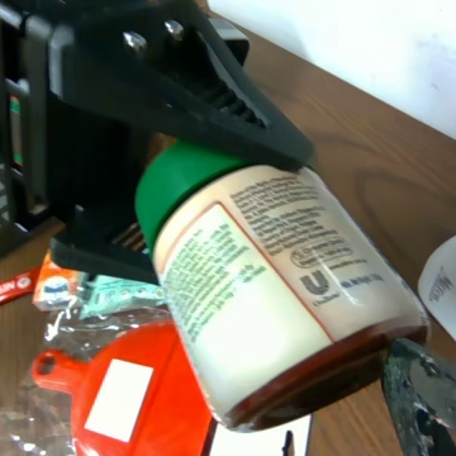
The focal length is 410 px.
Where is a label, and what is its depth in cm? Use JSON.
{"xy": [123, 386], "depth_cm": 35.2}
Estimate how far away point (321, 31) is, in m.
0.56
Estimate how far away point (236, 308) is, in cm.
10.6
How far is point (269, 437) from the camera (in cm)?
30.3
